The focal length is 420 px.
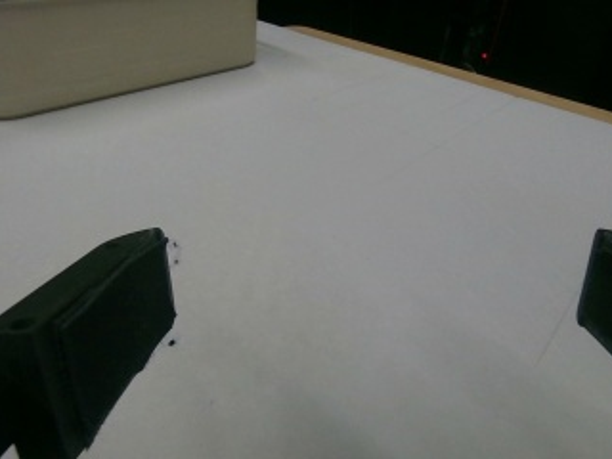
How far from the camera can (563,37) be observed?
137.2 cm

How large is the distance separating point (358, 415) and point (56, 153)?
244 mm

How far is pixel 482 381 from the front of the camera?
0.144 meters

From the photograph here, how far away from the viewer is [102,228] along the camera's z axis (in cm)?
21.1

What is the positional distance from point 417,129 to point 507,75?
1667 mm

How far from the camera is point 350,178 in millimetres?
252

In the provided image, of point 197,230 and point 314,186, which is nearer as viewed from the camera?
point 197,230

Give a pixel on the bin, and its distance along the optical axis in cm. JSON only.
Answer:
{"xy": [98, 46], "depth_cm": 31.6}

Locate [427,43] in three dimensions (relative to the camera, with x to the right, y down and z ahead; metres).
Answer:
(0.425, -0.652, 1.417)

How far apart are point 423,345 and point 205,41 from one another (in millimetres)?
328

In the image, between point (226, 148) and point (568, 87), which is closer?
point (226, 148)

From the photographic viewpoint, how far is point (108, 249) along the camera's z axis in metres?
0.081

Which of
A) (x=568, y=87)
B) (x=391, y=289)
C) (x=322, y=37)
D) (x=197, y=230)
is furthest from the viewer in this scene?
(x=568, y=87)

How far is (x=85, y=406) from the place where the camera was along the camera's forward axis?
6.4 centimetres

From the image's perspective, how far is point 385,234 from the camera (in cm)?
21.0

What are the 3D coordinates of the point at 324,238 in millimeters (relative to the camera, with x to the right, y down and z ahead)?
(9, 4, 207)

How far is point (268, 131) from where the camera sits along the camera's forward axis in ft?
0.993

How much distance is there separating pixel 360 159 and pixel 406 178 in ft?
0.115
